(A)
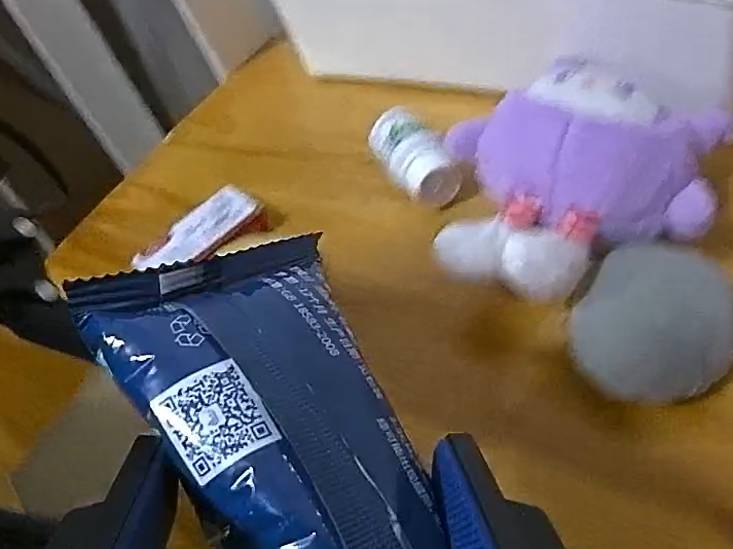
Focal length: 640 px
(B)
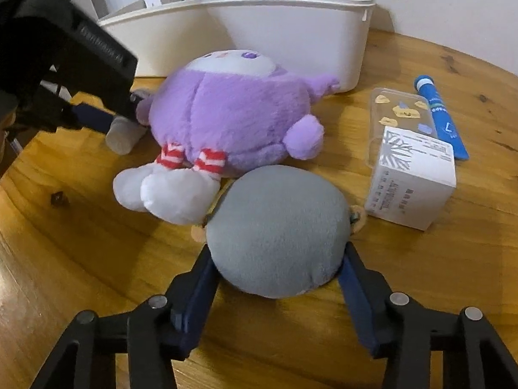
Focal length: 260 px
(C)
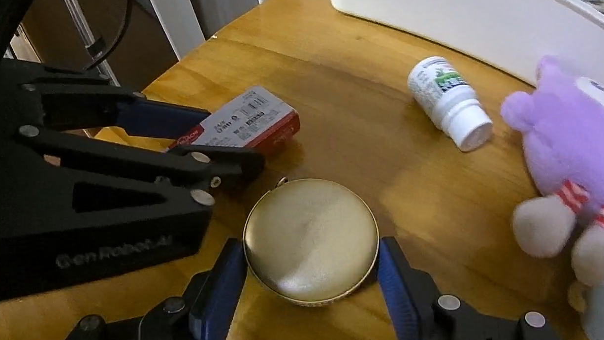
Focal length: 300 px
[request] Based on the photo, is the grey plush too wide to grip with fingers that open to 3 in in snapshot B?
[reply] no
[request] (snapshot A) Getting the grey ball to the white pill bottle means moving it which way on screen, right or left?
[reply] left
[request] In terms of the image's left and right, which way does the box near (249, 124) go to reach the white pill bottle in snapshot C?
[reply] right
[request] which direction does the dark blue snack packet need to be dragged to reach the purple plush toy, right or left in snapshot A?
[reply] right
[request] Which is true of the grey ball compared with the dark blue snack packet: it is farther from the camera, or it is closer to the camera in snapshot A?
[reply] farther
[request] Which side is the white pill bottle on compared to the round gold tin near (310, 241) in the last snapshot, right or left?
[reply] right
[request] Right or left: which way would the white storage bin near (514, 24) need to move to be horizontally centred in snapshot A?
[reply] left
